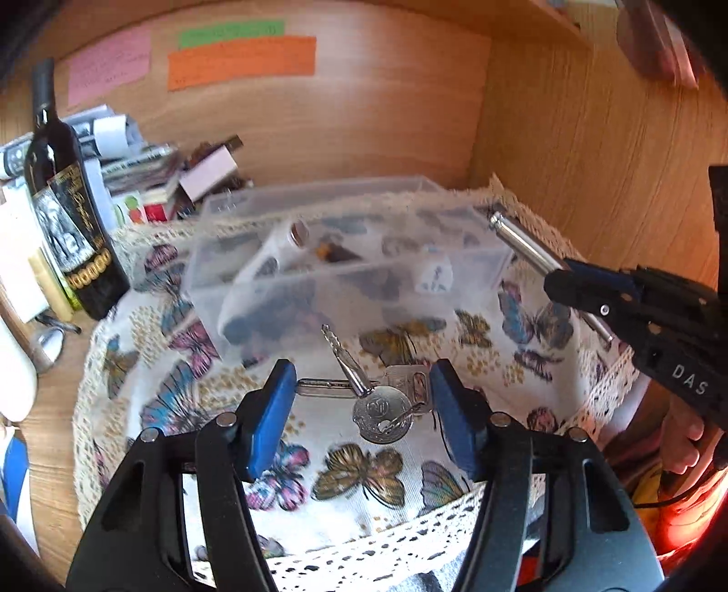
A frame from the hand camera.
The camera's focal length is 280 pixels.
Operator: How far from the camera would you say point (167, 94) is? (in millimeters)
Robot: Roughly 227 mm from the viewpoint.
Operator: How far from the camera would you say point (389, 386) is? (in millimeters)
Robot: Roughly 115 mm from the viewpoint.
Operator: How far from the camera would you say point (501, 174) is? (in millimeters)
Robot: Roughly 421 mm from the viewpoint.
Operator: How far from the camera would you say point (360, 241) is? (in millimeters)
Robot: Roughly 329 mm from the viewpoint.
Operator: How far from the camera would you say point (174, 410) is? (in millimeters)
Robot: Roughly 150 mm from the viewpoint.
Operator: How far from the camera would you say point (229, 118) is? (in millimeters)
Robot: Roughly 296 mm from the viewpoint.
